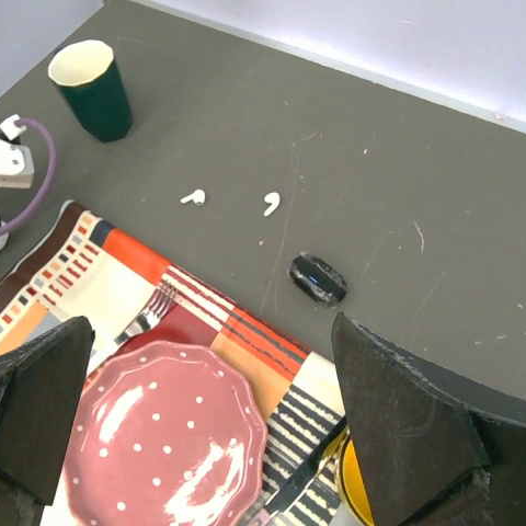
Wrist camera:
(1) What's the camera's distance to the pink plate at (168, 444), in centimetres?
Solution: 41.2 centimetres
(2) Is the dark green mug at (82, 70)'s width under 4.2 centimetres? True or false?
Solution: false
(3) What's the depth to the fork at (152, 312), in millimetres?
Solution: 483 millimetres
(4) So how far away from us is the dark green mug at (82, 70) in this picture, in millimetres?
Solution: 550 millimetres
